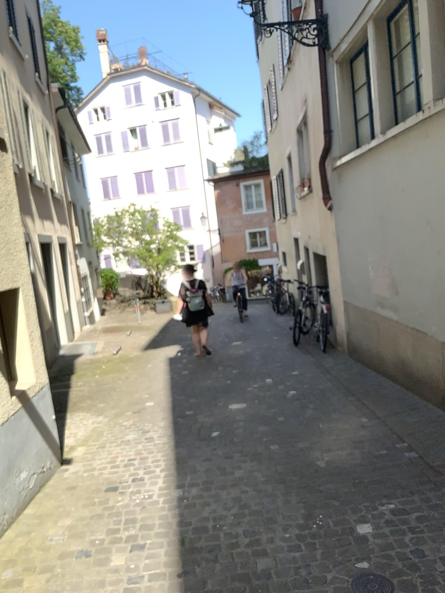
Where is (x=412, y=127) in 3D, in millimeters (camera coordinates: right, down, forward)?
(1614, -1428, 4250)

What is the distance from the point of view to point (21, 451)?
11.3 ft

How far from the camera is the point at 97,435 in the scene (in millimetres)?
4762

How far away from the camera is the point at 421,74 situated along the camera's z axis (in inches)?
161

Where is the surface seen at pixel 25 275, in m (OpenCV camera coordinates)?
(-1.55, -0.15, 3.91)

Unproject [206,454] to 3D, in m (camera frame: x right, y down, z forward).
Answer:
(-0.14, 1.28, 4.00)

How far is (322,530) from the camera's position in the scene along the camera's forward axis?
2719 mm

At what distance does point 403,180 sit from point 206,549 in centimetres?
345

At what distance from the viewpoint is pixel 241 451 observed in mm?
3975

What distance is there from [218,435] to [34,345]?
69.0 inches

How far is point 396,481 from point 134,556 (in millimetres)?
1674

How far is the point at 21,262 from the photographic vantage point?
3838mm

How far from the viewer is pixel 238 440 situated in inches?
167

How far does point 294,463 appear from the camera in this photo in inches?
143

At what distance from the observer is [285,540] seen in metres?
2.67

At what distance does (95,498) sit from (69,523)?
1.09 ft

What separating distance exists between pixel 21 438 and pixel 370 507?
2.36 metres
